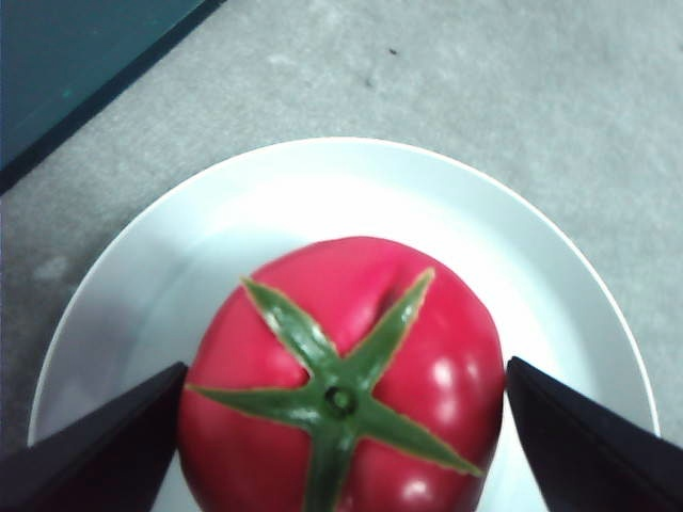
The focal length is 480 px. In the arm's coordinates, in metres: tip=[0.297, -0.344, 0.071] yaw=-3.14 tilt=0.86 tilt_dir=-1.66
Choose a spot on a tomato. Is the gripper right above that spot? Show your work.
Tomato: pixel (366, 411)
Spot straight below the gripper: (353, 373)
Gap right in the image ~ 0.000 m
Gap up in the image ~ -0.015 m
Image right, in the arm's axes = (cos(yaw), sin(yaw)) = (cos(-3.14), sin(-3.14)) = (-1.000, -0.002)
Image up, in the arm's axes = (-sin(yaw), cos(yaw)) = (0.002, -1.000)
Move = gap right * image right + gap up * image up = 0.000 * (-1.000, -0.002) + (-0.015) * (0.002, -1.000) = (0.000, 0.015) m
Target = tip + move = (0.297, -0.344) + (0.000, 0.015) = (0.297, -0.329) m
Length of the move = sqrt(0.000**2 + 0.015**2) = 0.015 m
Lined up (within 0.02 m)? 0.015 < 0.02, so yes
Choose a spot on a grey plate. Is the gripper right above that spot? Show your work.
Grey plate: pixel (139, 314)
Spot straight below the gripper: (353, 373)
Gap right in the image ~ -0.066 m
Gap up in the image ~ 0.026 m
Image right, in the arm's axes = (cos(yaw), sin(yaw)) = (cos(-3.14), sin(-3.14)) = (-1.000, -0.002)
Image up, in the arm's axes = (-sin(yaw), cos(yaw)) = (0.002, -1.000)
Move = gap right * image right + gap up * image up = -0.066 * (-1.000, -0.002) + 0.026 * (0.002, -1.000) = (0.066, -0.026) m
Target = tip + move = (0.297, -0.344) + (0.066, -0.026) = (0.363, -0.370) m
Length of the move = sqrt(0.066**2 + (-0.026)**2) = 0.071 m
Lined up (within 0.02 m)? 0.071 >= 0.02, so no
